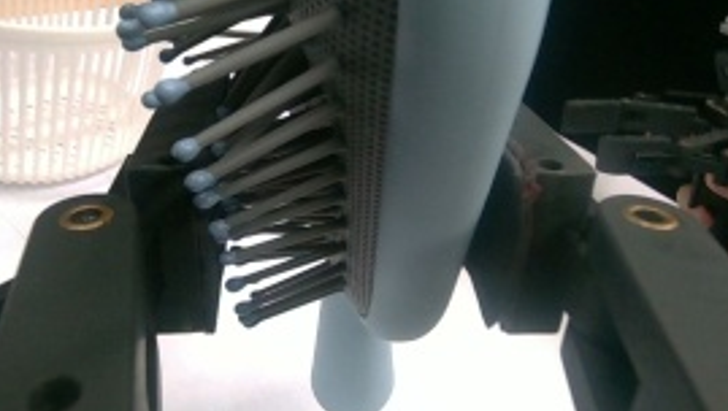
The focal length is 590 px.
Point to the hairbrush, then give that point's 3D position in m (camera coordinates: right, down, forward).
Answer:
(434,82), at (0.008, -0.015, 0.069)

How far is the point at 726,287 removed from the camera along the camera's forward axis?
0.231 ft

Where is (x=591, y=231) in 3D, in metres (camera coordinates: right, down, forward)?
(0.031, 0.003, 0.086)

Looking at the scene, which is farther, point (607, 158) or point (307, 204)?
point (607, 158)

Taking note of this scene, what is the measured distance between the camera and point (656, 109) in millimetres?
431

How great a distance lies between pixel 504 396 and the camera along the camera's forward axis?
31.1 cm

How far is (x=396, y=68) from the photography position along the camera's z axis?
70 mm

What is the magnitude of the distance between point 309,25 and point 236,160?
0.071 feet

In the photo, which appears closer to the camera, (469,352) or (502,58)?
(502,58)

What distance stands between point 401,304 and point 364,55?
0.045 metres

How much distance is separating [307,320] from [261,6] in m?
0.237

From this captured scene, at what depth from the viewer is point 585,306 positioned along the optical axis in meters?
0.087

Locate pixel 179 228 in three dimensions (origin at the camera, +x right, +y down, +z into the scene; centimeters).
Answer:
(-2.7, 0.3, 8.4)

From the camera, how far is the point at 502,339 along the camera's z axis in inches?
13.47

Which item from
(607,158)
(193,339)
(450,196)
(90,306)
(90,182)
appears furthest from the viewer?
(607,158)

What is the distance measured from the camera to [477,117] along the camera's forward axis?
0.240 ft

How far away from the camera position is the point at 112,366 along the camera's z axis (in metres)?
0.055

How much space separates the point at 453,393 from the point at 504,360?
0.150ft
